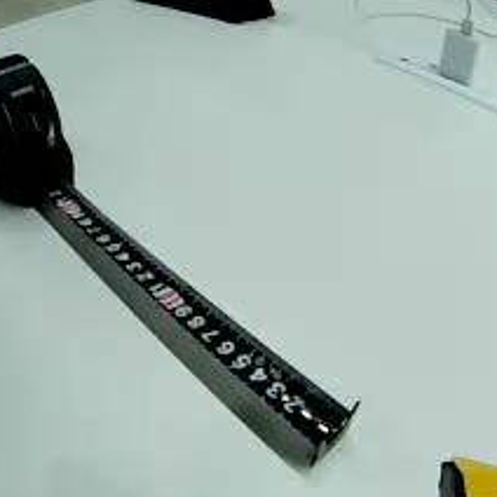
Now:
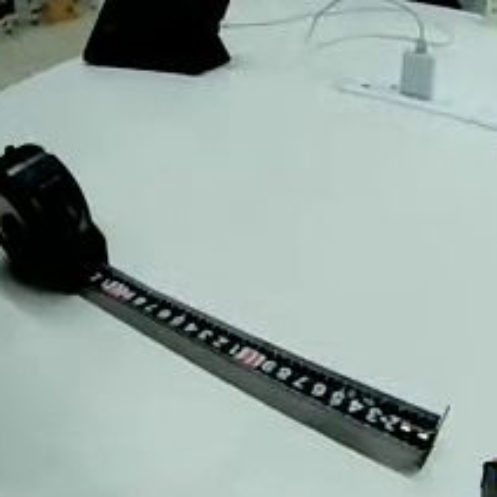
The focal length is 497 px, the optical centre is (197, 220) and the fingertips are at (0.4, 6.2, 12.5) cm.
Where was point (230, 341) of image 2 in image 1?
[156, 277]
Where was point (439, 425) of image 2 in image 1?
[346, 420]
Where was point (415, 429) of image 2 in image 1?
[316, 419]
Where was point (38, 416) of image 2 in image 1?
out of view
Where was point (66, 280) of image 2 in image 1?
[29, 194]
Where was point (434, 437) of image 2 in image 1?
[338, 432]
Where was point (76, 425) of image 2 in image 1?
out of view
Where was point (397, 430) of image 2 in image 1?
[296, 414]
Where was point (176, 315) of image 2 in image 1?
[115, 242]
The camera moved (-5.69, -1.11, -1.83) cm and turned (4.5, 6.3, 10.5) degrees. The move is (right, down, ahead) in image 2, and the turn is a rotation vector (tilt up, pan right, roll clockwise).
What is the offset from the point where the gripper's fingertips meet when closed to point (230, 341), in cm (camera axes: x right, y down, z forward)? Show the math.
Same point in image 1: (156, 277)
Lens distortion: small
Without the rotation = (156, 277) rotated by (-4.5, -6.3, -10.5) degrees = (115, 330)
Shift in x = 115 - 230 = -115 px
Pixels from centre = 115 - 197 = -82 px
Depth = (focal length * move right - pixels from centre * move ahead) / shift = (497 * (-5.69) - (-82) * (-1.83)) / (-115) = (-2827.93 - 150.06) / (-115) = -2977.99 / (-115) = 25.9 cm
Right of the camera = (x - centre x) * depth / focal length = (230 - 197) * 25.9 / 497 = 1.7 cm
Down from the camera = (y - centre y) * depth / focal length = (341 - 220) * 25.9 / 497 = 6.3 cm
Offset = (right, down, depth) - fingertips = (1.7, 6.3, 25.9) - (0.4, 6.2, 12.5) = (1.3, 0.1, 13.4) cm
Between the fingers? no
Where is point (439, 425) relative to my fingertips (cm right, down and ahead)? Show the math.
Same point in image 1: (346, 420)
Lens distortion: too large to triangulate
Estimated depth: about 19.7 cm
Right of the camera: about 11.2 cm
Down from the camera: about 9.5 cm
Offset = (right, down, depth) - fingertips = (11.2, 9.5, 19.7) - (0.4, 6.2, 12.5) = (10.8, 3.3, 7.2) cm
Between the fingers? no
